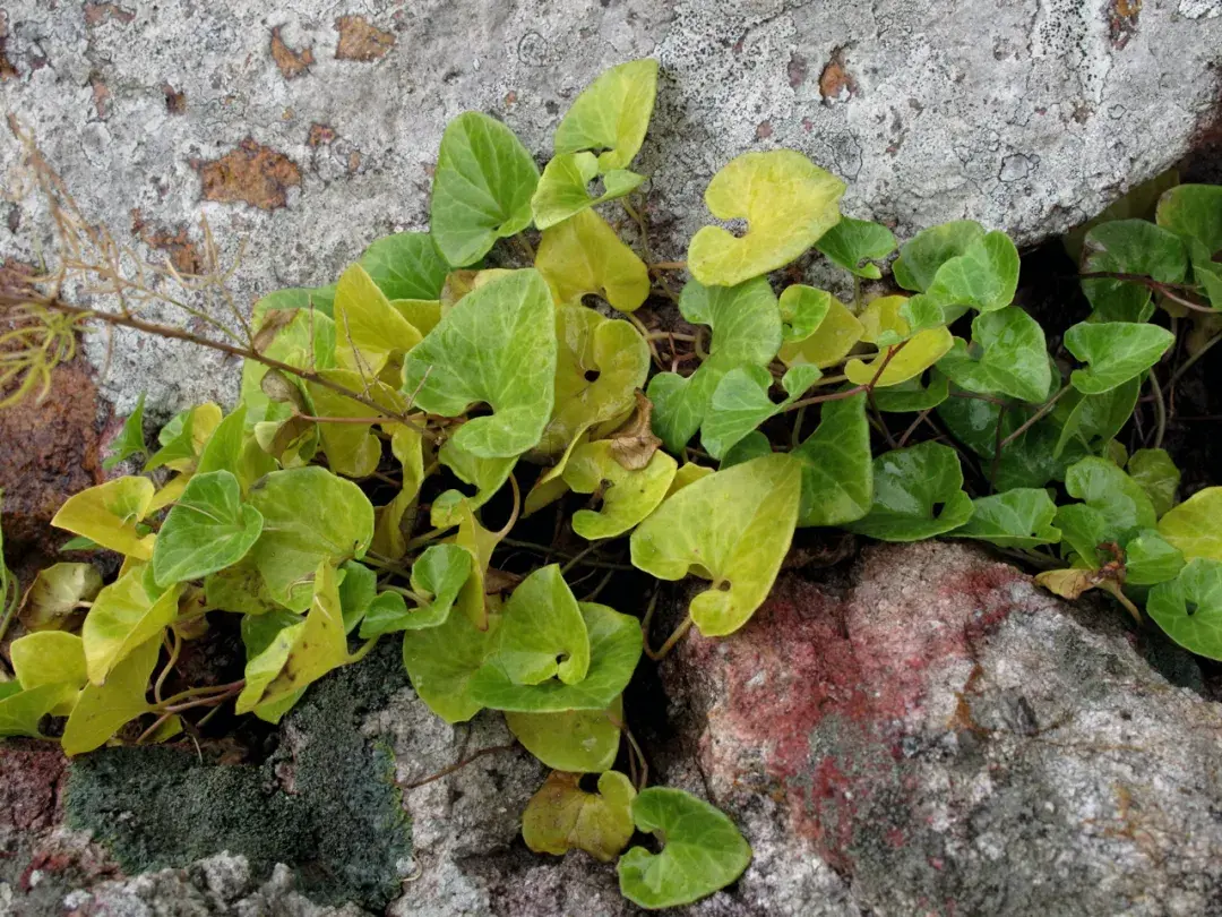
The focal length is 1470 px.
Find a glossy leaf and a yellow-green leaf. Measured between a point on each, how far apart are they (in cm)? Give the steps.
Glossy leaf: at (491, 366), depth ≈ 35.2 cm
Yellow-green leaf: at (724, 538), depth ≈ 33.8 cm
Gap in the image plane ≈ 6.8 cm
Depth gap = 35.2 - 33.8 = 1.4 cm
Distance = √(gap in the image plane² + depth gap²) = √(6.8² + 1.4²) = 6.9 cm
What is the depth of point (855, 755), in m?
0.318
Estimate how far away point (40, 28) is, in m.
0.425
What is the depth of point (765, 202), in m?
0.366
